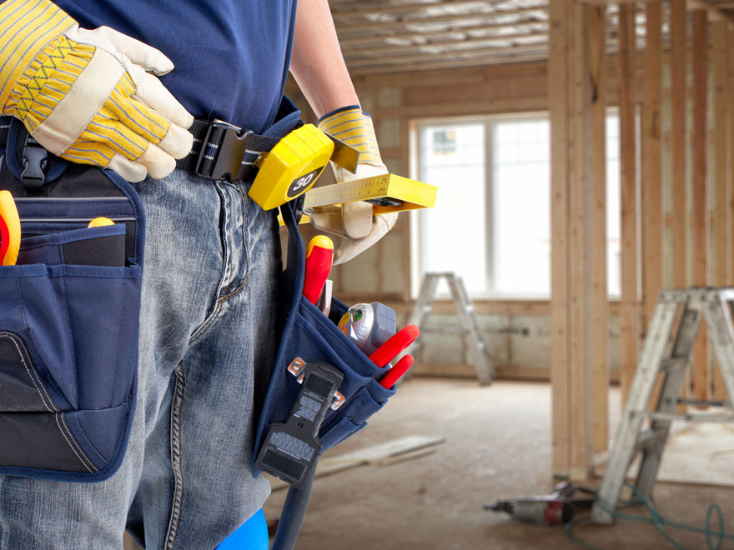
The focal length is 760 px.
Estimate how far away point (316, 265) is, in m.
0.939
